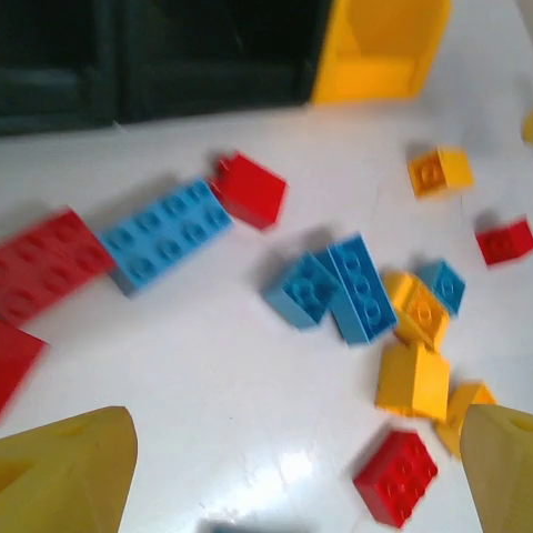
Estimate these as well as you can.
The straight-line distance between the gripper tips and the yellow brick at x=414, y=380 is 0.190 meters.
The left/right displacement of the studded blue brick at x=150, y=241 relative to the tool tip is 0.068 meters left.
In the pointing direction, the distance still to close between the jaws and the studded blue brick at x=150, y=241 is 0.119 meters.
